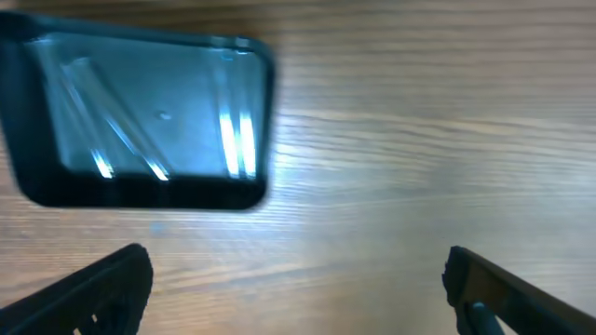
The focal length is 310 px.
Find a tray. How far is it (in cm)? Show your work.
Pixel: (37, 181)
Edges: (126, 207), (139, 29)
Apparent size = √((139 − 126)² + (207 − 29)²) = 178 px
Actual size ≈ 14.4 cm
Depth = focal length × actual size / apparent size = 310 × 14.4 / 178 = 25.1 cm
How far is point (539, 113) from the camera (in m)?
0.30
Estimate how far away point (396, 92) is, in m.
0.28
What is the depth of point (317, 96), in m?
0.27
